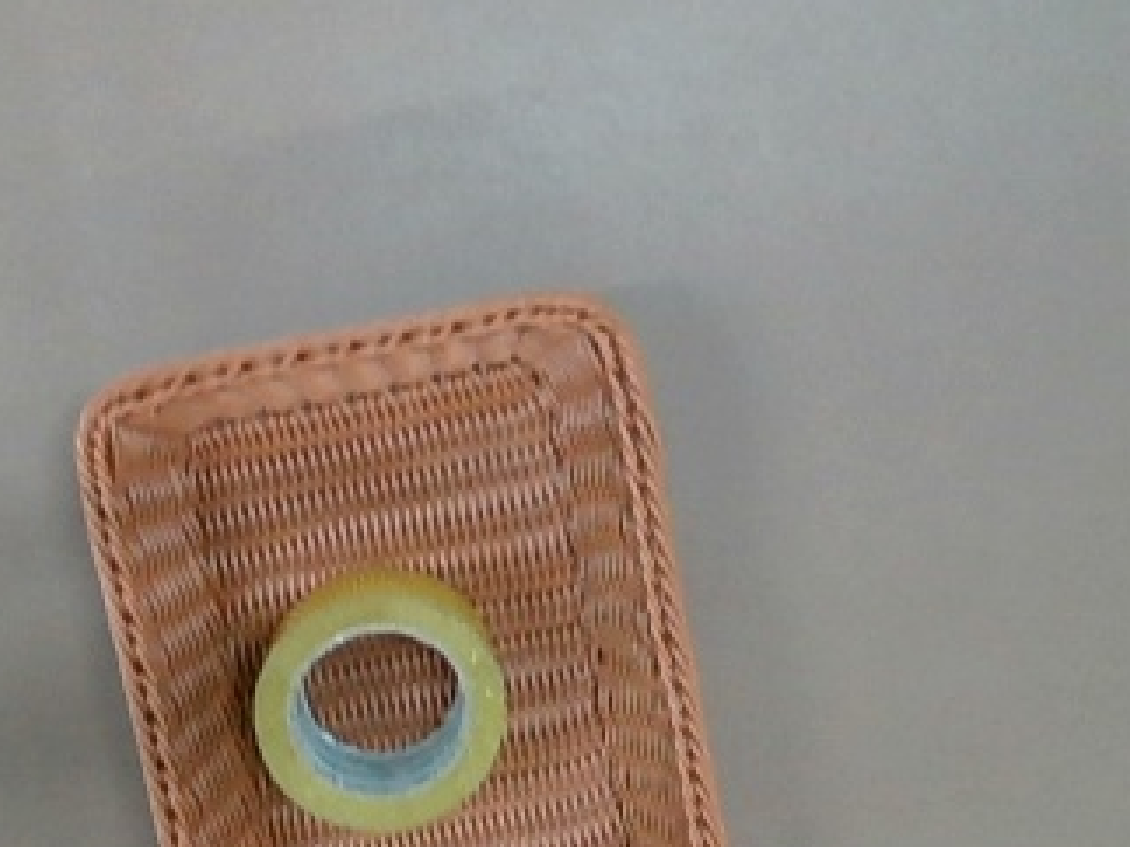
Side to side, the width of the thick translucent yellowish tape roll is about 109 mm.
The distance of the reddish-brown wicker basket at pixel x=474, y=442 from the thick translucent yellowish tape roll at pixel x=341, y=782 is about 165 mm.
